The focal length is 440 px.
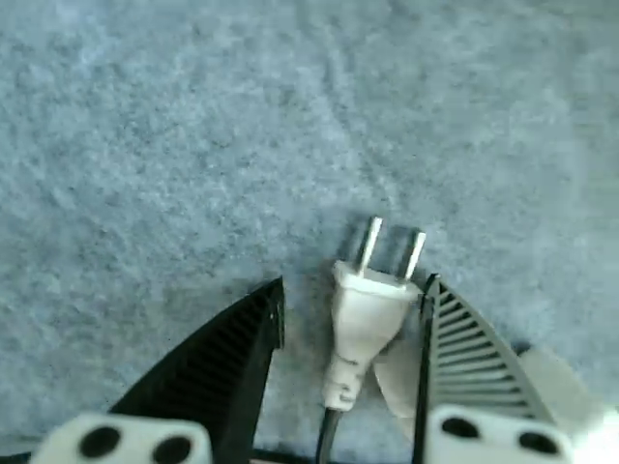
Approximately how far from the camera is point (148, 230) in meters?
0.136

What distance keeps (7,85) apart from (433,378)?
0.136 m

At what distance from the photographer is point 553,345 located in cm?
15.5

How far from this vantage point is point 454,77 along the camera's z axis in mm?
131

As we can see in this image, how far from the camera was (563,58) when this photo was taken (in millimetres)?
132

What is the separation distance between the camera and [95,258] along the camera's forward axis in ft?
0.449

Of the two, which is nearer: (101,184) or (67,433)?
(67,433)

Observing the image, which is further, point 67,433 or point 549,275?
point 549,275

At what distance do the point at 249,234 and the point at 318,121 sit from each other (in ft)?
0.135

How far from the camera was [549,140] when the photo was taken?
137 millimetres

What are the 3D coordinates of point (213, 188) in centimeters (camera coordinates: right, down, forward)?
(-3.0, -1.4, 13.4)

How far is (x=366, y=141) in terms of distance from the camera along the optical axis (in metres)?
0.134

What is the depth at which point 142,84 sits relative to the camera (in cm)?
12.6

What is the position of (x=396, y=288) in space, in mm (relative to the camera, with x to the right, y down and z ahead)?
(26, 17, 133)

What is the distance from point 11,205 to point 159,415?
91mm

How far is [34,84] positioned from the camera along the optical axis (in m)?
0.124

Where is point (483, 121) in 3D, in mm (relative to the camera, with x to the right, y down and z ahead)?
(53, -35, 135)

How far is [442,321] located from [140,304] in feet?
0.307

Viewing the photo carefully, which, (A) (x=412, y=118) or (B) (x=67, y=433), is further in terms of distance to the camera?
(A) (x=412, y=118)

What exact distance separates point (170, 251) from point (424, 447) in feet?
0.311

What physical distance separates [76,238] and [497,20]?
0.142 meters
